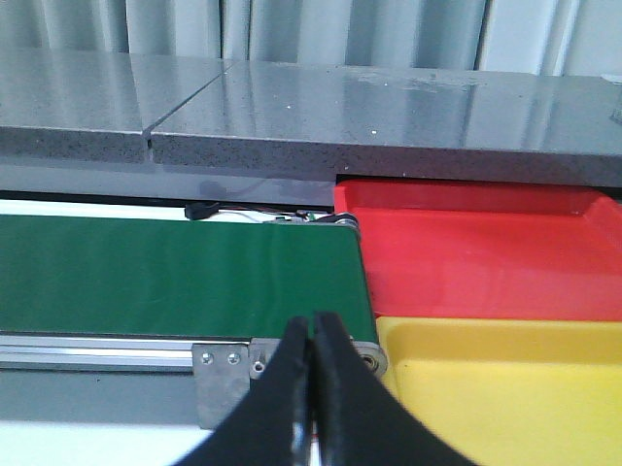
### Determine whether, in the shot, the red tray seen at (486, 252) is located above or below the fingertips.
above

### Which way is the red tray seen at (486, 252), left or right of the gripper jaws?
right

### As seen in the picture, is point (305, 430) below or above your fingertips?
below

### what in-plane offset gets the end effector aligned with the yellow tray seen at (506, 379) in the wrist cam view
0.140 m to the right; 0.159 m down

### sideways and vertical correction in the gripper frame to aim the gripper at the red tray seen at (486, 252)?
0.183 m to the right; 0.138 m down

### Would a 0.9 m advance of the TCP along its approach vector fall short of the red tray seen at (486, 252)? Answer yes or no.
no

